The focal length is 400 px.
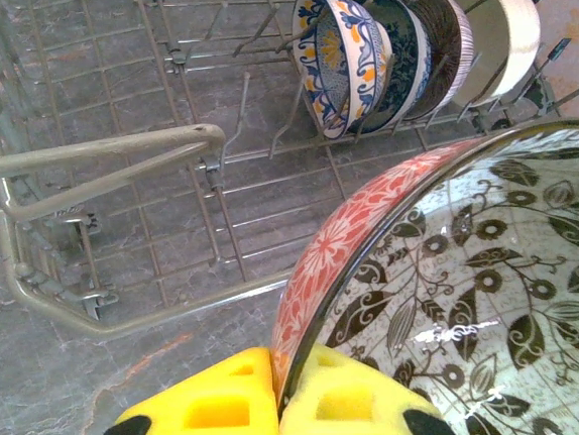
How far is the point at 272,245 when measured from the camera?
353 mm

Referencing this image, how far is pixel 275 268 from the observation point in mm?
349

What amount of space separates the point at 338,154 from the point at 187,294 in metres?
0.203

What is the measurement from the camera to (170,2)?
39.9 centimetres

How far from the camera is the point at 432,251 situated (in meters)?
0.129

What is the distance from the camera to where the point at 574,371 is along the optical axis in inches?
5.03

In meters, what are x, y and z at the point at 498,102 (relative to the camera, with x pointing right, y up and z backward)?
(0.242, 0.133, -0.459)

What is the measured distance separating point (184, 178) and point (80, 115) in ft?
0.335

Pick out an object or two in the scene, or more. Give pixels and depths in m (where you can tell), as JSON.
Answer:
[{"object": "bowl", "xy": [470, 281], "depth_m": 0.134}, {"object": "looped wire handle", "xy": [110, 147]}]

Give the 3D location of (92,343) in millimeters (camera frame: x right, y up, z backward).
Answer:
(-145, -93, -287)

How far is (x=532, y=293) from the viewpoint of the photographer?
0.429 feet

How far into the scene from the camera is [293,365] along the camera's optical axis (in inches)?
2.70

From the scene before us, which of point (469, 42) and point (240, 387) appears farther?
point (469, 42)

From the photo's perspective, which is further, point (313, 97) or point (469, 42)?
point (313, 97)

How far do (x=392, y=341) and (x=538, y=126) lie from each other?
0.084m

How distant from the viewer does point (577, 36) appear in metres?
0.575

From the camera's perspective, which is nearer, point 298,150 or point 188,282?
point 188,282

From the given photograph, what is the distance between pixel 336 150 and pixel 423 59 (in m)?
0.124
